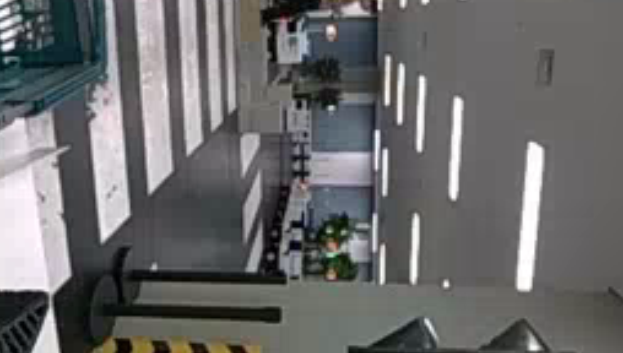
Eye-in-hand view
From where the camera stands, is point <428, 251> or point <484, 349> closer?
point <484, 349>
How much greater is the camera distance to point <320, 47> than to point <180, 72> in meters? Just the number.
6.40
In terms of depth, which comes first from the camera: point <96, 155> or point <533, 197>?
point <96, 155>
